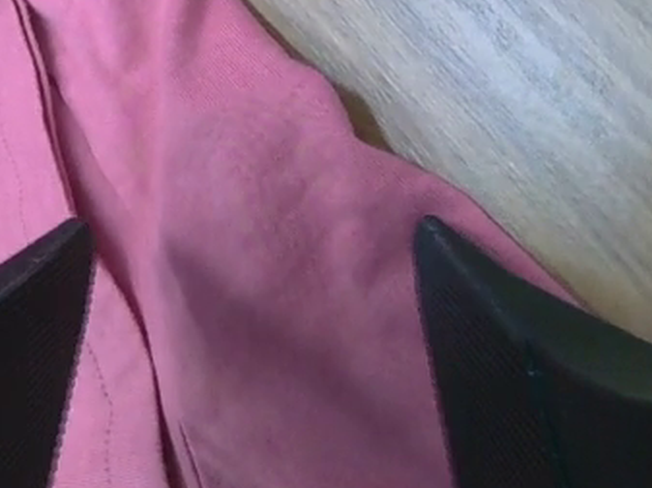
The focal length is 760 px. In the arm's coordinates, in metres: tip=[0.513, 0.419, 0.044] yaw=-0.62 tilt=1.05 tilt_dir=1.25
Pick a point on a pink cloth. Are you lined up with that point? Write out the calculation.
Pink cloth: at (256, 450)
Spot straight below the gripper: (281, 232)
Gap right in the picture ≈ -0.006 m
Gap up in the picture ≈ -0.045 m
Picture right, in the arm's axes = (cos(yaw), sin(yaw)) = (cos(-0.62), sin(-0.62)) = (0.814, -0.581)
Picture up, in the arm's axes = (-sin(yaw), cos(yaw)) = (0.581, 0.814)
Move = gap right * picture right + gap up * picture up = -0.006 * (0.814, -0.581) + (-0.045) * (0.581, 0.814) = (-0.031, -0.033) m
Goal = tip + move = (0.513, 0.419) + (-0.031, -0.033) = (0.482, 0.386) m
Distance to move = sqrt((-0.031)^2 + (-0.033)^2) = 0.045 m
Lined up (within 0.02 m)? 0.045 >= 0.02, so no
